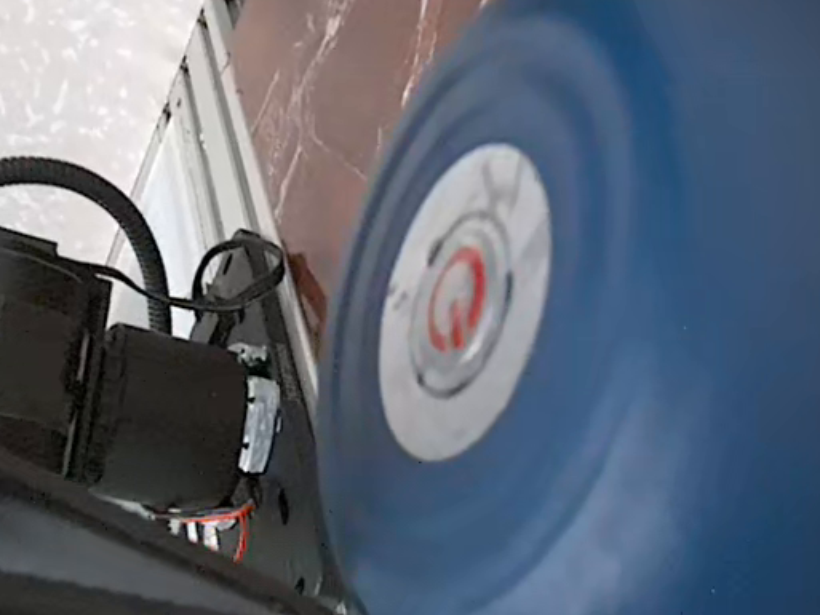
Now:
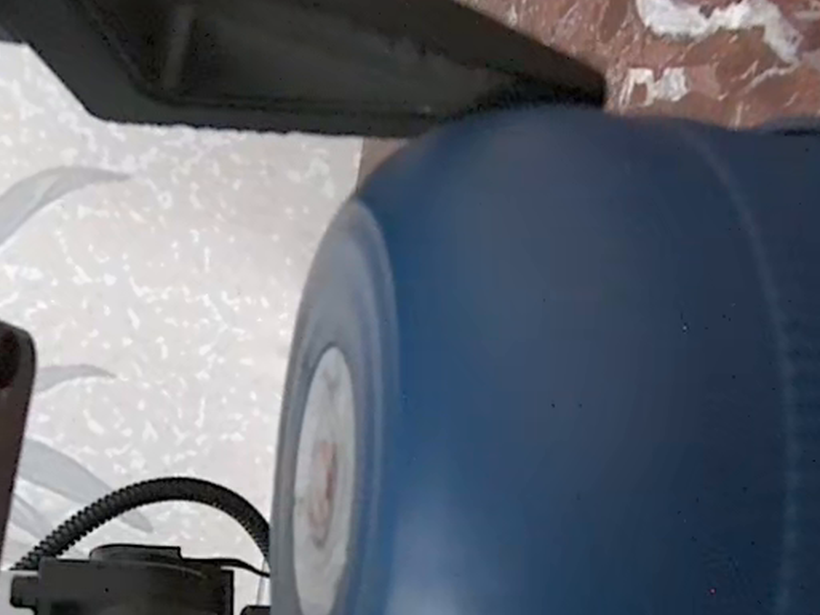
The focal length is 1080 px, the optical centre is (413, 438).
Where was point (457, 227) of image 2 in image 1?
moved
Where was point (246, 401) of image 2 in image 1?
[114, 97]
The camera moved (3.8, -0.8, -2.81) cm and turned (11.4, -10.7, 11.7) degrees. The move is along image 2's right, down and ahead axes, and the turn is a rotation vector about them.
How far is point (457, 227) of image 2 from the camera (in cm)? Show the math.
In image 1: it moved, so can't triangulate
Depth by eye ≈ 9.9 cm
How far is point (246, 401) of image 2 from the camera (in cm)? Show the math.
In image 1: (114, 97)
Lens distortion: small, but non-square pixels can throw off triangulation
Depth by eye ≈ 75.4 cm
